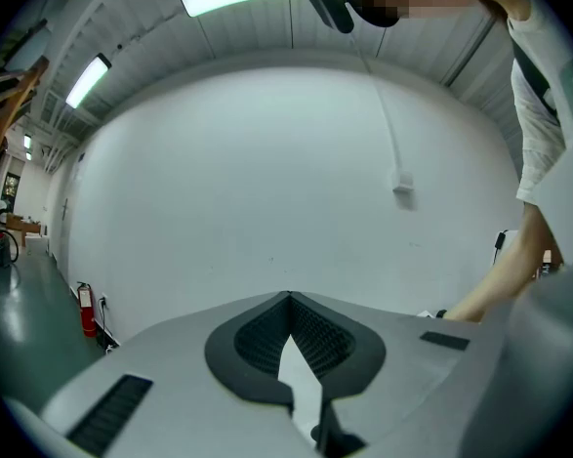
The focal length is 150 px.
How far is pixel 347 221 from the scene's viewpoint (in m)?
0.534

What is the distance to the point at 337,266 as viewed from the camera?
520 millimetres

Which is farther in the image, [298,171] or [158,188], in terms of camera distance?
[158,188]

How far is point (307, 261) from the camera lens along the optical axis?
533 millimetres

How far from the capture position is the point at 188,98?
2.345 feet

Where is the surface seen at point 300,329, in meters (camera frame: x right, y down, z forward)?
(0.009, 0.071, 0.093)

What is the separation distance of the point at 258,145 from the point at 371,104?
66.5 centimetres

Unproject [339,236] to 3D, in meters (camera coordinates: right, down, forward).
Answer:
(0.197, 0.030, 0.531)

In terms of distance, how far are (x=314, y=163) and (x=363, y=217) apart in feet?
0.967

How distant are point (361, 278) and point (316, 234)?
0.790 ft

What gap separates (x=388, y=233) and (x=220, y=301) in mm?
730

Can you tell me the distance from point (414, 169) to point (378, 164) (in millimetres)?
201

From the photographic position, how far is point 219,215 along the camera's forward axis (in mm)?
585

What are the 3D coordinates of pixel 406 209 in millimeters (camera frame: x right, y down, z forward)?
(507, -78, 514)

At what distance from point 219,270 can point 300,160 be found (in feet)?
1.849

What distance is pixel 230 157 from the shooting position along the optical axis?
2.003ft

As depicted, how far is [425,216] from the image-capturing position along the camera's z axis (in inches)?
19.74

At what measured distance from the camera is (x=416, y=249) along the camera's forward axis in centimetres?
49.2

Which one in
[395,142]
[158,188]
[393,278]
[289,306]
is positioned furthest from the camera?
[158,188]

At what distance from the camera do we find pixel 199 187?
1.999 feet

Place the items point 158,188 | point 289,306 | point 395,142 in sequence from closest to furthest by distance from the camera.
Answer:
point 289,306
point 395,142
point 158,188

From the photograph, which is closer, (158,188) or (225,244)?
(225,244)

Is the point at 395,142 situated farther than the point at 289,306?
Yes
